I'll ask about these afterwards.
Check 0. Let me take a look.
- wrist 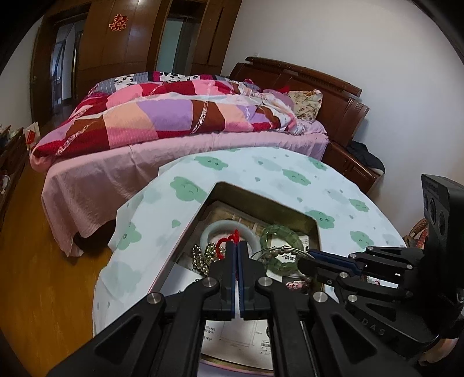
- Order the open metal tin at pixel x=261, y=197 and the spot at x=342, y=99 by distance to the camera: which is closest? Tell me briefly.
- The open metal tin at pixel x=261, y=197 is closest.
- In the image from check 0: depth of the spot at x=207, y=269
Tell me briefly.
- 170mm.
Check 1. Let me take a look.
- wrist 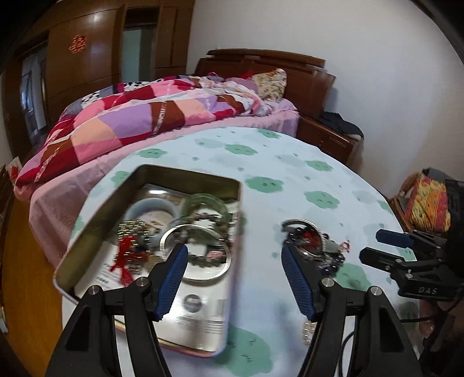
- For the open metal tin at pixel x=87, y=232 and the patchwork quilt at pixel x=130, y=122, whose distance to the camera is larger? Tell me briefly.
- That would be the patchwork quilt.
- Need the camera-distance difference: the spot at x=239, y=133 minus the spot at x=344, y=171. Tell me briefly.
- Around 68mm deeper.
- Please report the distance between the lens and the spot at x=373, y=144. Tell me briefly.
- Estimated at 1238mm.
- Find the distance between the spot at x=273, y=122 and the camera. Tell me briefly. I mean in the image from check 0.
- Close to 1083mm.
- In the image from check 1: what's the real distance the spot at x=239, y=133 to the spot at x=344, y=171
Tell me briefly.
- Around 285mm, point to point.
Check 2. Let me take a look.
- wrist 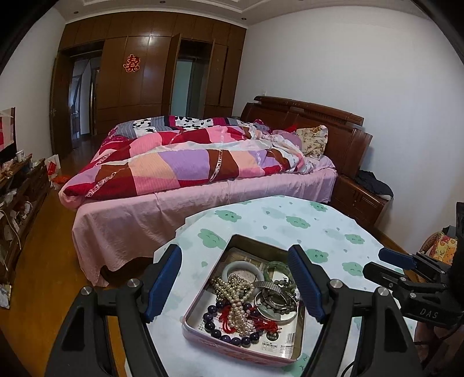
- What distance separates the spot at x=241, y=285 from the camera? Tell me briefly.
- 262mm or so.
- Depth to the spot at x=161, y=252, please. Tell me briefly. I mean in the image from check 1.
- Around 167mm.
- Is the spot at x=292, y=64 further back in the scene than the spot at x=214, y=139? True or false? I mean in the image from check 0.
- true
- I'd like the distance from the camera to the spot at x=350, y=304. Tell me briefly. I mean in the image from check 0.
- Somewhere near 82mm.
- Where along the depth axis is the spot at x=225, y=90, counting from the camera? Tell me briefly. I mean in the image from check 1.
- Its depth is about 1226mm.
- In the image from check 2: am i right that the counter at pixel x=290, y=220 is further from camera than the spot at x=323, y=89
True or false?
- false
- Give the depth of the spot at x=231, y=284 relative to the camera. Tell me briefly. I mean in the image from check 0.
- Depth: 79mm.
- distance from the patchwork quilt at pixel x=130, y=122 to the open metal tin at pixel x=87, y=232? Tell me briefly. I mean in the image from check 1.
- Best guess: 704mm.
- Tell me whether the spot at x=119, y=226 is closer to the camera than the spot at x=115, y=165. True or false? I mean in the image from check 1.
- true
